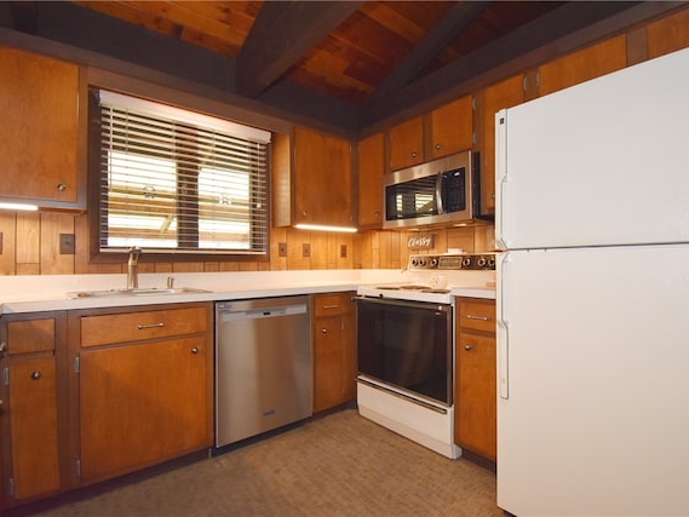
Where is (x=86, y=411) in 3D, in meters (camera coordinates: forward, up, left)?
(1.70, -0.70, 1.18)

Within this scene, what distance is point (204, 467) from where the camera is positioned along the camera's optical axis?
77.9 inches

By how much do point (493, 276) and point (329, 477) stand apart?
154 centimetres

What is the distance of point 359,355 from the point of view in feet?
8.61

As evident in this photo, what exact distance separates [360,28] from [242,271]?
1966mm

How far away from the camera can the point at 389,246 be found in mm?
3170

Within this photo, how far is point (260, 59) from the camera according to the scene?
2.34m

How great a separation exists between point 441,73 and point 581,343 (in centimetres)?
224

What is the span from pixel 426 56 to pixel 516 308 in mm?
2209

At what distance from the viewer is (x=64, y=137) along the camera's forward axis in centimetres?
187

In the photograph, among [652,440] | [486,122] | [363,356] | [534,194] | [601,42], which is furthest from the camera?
[363,356]

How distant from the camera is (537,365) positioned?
1394 millimetres

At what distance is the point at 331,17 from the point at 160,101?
1.11 meters

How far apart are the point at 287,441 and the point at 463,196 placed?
1.86 m

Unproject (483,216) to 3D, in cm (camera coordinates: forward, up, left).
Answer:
(221, 26, -85)

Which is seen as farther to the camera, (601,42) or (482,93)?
(482,93)

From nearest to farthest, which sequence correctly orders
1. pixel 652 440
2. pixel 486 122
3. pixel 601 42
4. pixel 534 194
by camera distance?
1. pixel 652 440
2. pixel 534 194
3. pixel 601 42
4. pixel 486 122

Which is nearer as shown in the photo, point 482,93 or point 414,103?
point 482,93

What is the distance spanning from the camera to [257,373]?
222 cm

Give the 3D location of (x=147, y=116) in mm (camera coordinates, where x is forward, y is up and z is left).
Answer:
(2316, 888, 1235)

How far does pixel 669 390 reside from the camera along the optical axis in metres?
1.10

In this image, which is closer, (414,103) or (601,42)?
(601,42)

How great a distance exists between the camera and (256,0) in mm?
2251
